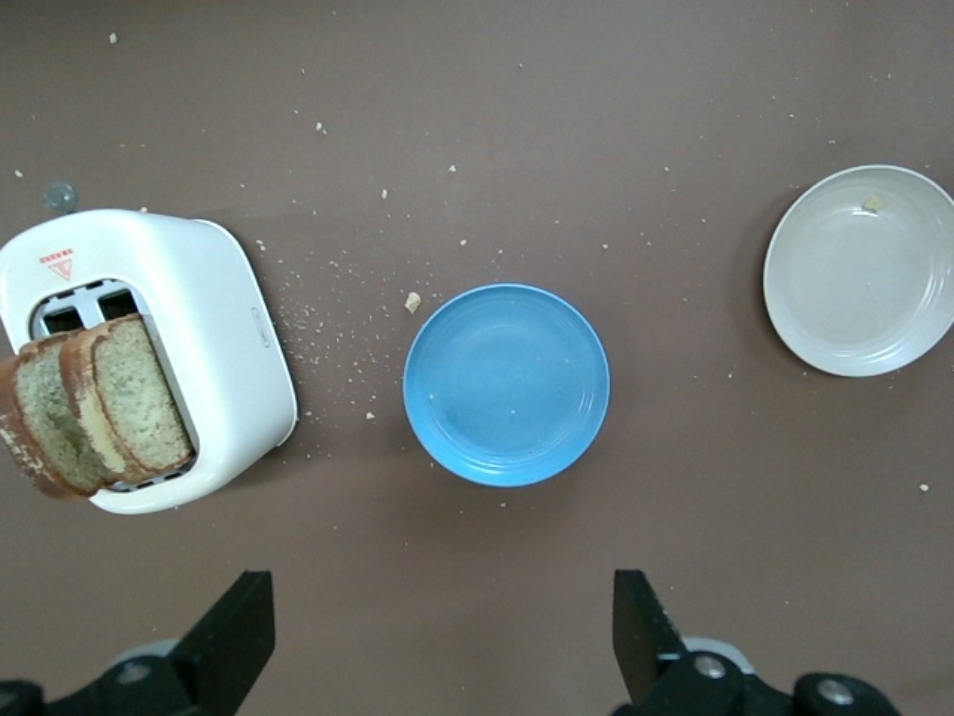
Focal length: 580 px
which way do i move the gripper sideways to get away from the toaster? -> Right
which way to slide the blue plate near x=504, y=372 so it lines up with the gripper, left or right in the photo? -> Left
